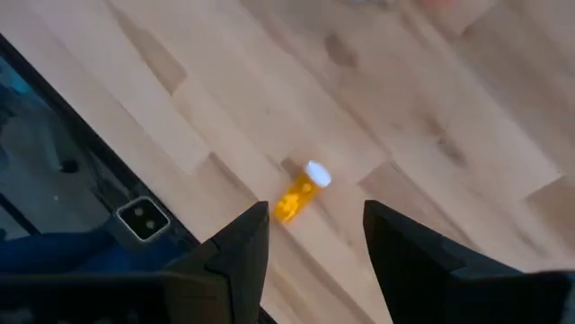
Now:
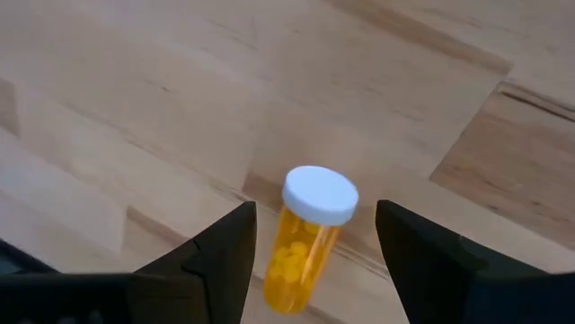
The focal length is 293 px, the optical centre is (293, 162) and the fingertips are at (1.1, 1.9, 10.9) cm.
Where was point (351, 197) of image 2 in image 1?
[328, 179]
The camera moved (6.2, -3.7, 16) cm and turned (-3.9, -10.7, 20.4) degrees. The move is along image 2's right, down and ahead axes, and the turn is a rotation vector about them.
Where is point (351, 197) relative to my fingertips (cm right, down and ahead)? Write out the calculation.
Match in image 1: (328, 179)
Lens distortion: small
Corrected for the turn = (328, 179) rotated by (3.9, 10.7, -20.4) degrees = (385, 136)
Disparity in y = 136 − 197 = -61 px
Pixels from centre = 136 − 162 = -26 px
Depth = (focal length × move down − pixels from centre × move ahead) ÷ disparity = (293 × (-3.7) − (-26) × 16) ÷ (-61) = (-1084.1 − (-416)) ÷ (-61) = -668.1 ÷ (-61) = 11.0 cm
Right of the camera = (x − centre x) × depth ÷ focal length = (351 − 293) × 11.0 ÷ 293 = 2.2 cm
Down from the camera = (y − centre y) × depth ÷ focal length = (197 − 162) × 11.0 ÷ 293 = 1.3 cm
Offset = (right, down, depth) − fingertips = (2.2, 1.3, 11.0) − (1.1, 1.9, 10.9) = (1.1, -0.6, 0.1) cm
Is that point where the fingertips would close? yes
